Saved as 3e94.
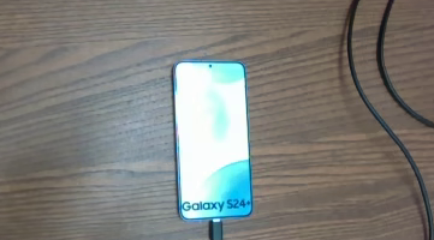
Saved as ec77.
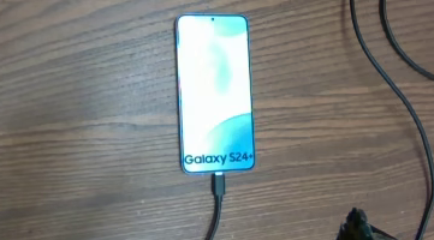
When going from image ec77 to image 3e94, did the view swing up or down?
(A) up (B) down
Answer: (A) up
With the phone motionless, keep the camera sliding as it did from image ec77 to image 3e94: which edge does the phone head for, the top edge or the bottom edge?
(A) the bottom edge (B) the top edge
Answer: (A) the bottom edge
